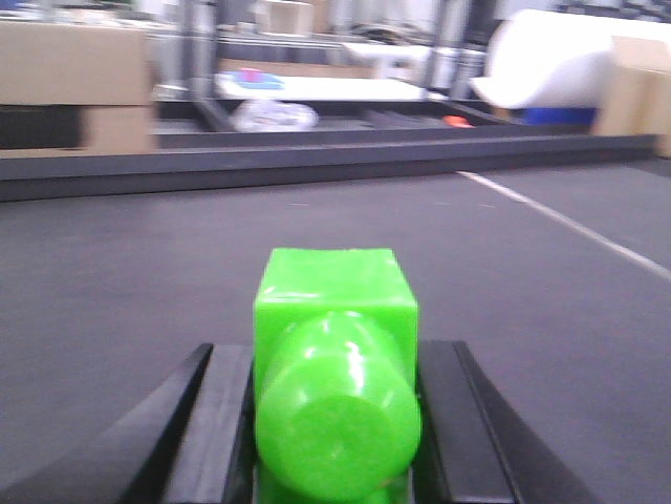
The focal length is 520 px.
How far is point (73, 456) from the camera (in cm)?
7.9
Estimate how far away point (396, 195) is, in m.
1.10
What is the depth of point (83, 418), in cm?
49.3
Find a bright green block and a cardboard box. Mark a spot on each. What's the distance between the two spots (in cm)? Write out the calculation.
Bright green block: pixel (339, 424), depth ≈ 8.9 cm
Cardboard box: pixel (636, 100), depth ≈ 159.3 cm
Difference across the image ≈ 104.6 cm
Depth difference = 159.3 - 8.9 = 150.4 cm
Straight-line distance = √(difference across the image² + depth difference²) = √(104.6² + 150.4²) = 183.2 cm
